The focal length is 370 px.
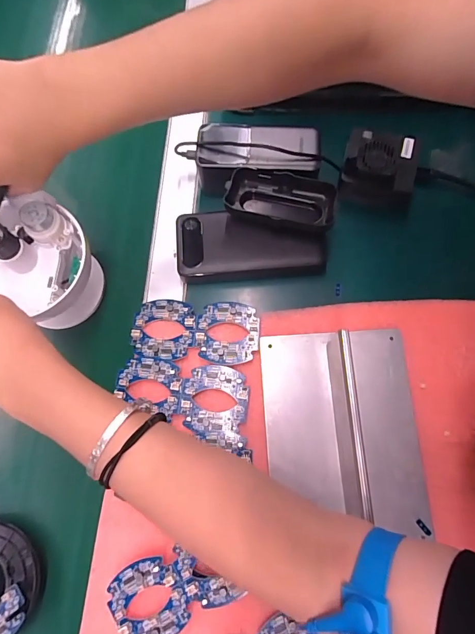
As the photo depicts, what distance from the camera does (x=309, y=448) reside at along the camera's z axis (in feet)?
1.101

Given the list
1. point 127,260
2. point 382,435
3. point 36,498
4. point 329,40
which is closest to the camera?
point 329,40

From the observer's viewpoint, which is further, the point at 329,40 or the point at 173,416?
the point at 173,416

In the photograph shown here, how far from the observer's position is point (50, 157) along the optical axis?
0.288 meters

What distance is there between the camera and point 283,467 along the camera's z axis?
12.91 inches

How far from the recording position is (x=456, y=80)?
25.2cm

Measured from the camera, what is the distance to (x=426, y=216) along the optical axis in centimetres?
42.3

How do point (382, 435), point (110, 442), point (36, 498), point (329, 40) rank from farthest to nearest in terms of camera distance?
point (36, 498), point (382, 435), point (329, 40), point (110, 442)

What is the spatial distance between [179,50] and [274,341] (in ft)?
0.781

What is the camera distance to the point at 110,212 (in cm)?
42.5

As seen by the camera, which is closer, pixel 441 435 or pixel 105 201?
pixel 441 435

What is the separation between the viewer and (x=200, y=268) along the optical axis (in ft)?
1.276

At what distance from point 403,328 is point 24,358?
13.07 inches

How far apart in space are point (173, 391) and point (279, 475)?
0.127 m

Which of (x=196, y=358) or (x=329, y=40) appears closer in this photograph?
(x=329, y=40)

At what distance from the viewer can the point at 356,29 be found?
25.4 centimetres

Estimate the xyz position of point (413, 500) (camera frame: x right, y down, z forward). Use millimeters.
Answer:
(158, 165, 313)

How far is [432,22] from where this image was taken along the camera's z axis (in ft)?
0.796

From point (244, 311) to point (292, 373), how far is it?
0.265 ft

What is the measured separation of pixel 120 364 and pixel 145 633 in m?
0.263

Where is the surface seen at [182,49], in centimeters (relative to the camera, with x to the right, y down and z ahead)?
(-3.5, -17.3, 26.1)

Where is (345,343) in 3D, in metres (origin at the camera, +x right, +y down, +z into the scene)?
(0.093, 0.024, 0.314)

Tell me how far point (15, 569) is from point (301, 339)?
0.331 m
